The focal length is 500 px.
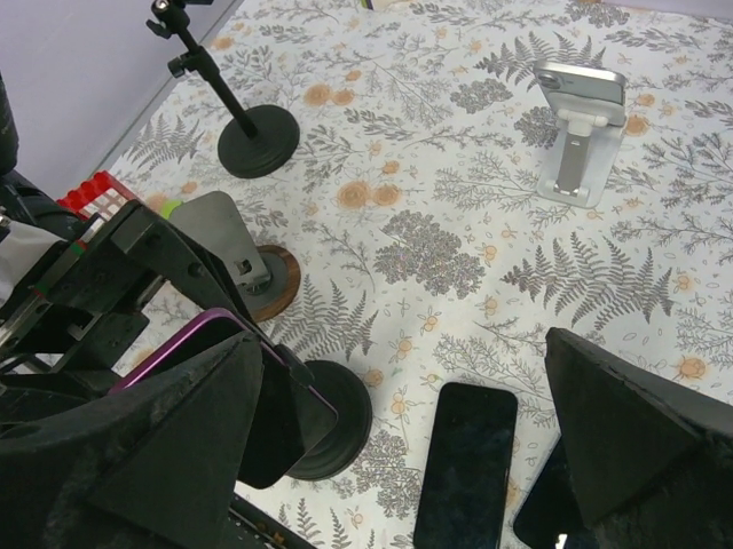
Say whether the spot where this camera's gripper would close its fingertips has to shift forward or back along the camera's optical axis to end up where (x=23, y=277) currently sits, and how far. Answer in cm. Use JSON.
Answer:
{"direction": "forward", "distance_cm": 8.3}

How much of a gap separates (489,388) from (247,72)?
578mm

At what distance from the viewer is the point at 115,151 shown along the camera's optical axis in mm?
780

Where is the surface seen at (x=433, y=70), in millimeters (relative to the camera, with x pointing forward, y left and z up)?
(641, -88, 266)

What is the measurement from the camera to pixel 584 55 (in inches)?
22.91

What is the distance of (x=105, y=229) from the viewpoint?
239 mm

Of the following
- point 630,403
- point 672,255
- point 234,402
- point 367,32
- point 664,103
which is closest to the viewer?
point 630,403

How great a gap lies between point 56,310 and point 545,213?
1.413 ft

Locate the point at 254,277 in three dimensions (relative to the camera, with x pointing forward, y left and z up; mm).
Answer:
(507, 111, -3)

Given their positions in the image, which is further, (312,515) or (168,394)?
(312,515)

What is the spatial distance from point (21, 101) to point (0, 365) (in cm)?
57.8

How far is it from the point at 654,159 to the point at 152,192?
620 mm

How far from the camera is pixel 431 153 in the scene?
0.583 meters

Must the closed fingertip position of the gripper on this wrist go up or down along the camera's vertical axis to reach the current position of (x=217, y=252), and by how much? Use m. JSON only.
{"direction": "up", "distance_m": 0.042}

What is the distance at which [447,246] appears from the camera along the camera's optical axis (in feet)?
1.722

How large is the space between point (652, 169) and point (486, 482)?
14.01 inches

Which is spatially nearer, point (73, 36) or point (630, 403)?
point (630, 403)

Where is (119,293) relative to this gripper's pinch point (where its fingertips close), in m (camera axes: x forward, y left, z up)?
(0.122, 0.141, 0.010)

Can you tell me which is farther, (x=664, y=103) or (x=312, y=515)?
(x=664, y=103)

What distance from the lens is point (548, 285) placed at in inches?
18.66

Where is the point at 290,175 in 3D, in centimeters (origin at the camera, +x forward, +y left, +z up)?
(63.3, 9.4, 12.4)

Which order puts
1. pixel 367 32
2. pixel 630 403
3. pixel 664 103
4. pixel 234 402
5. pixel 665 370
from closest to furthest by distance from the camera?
pixel 630 403, pixel 234 402, pixel 665 370, pixel 664 103, pixel 367 32

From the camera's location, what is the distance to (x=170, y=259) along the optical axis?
0.259m

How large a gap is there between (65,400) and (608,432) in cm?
25.3

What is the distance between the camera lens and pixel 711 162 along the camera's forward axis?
18.78 inches

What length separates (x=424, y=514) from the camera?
41.5cm

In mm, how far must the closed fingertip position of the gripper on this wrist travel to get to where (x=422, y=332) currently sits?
348
